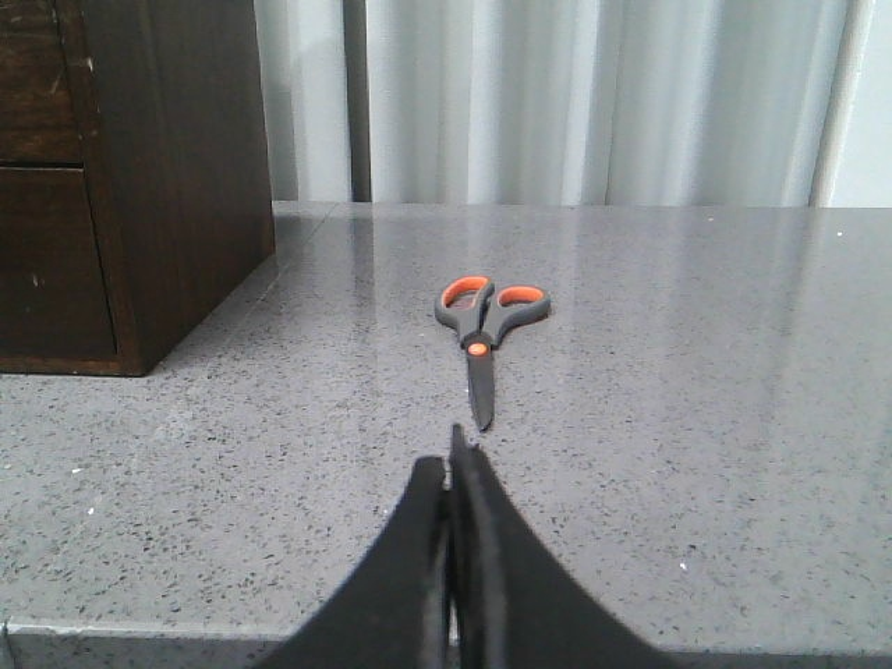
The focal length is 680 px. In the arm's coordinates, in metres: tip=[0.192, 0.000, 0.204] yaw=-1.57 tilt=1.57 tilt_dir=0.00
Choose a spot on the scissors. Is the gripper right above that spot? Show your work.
Scissors: pixel (484, 329)
Where the gripper would land: below the picture
Gap right in the picture ≈ 0.019 m
Gap up in the picture ≈ 0.302 m
Picture right, in the arm's axes = (cos(yaw), sin(yaw)) = (cos(-1.57), sin(-1.57)) = (0.001, -1.000)
Picture up, in the arm's axes = (-sin(yaw), cos(yaw)) = (1.000, 0.001)
Move = gap right * picture right + gap up * picture up = 0.019 * (0.001, -1.000) + 0.302 * (1.000, 0.001) = (0.302, -0.019) m
Target = tip + move = (0.192, 0.000) + (0.302, -0.019) = (0.494, -0.019) m
Length of the move = sqrt(0.302^2 + (-0.019)^2) = 0.303 m
Lined up (within 0.02 m)? 0.303 >= 0.02, so no
